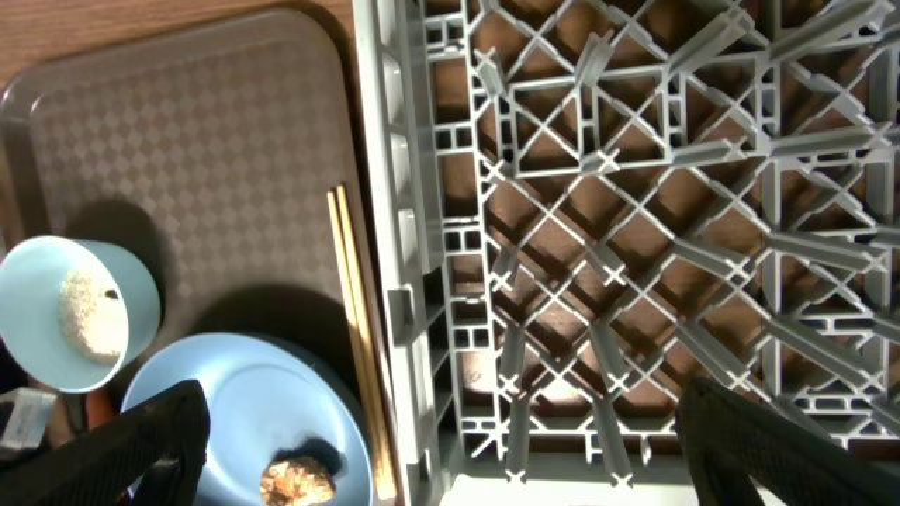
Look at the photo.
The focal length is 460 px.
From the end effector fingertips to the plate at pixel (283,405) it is 12.2 inches.
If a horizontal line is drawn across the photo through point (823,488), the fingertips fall above it.
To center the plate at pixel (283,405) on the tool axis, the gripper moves 5.1 inches left and 7.5 inches down.
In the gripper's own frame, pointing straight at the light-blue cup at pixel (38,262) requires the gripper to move down.
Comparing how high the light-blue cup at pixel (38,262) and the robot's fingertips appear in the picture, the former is higher.
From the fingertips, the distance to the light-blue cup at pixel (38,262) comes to 15.8 inches.
